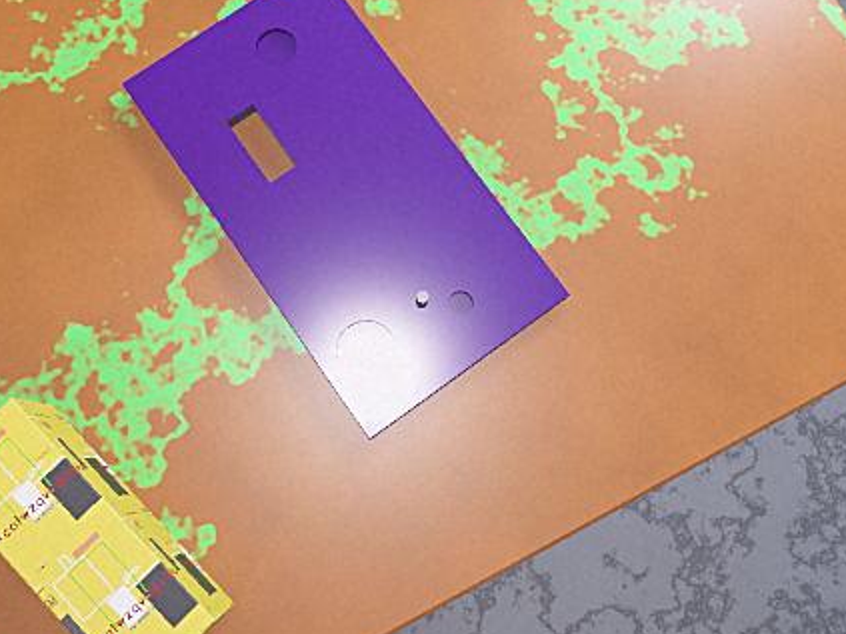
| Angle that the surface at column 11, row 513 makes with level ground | 0° |
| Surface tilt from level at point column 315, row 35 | 0° |
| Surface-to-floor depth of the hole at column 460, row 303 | 0.005 m |
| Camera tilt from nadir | 9° |
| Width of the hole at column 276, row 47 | 0.019 m |
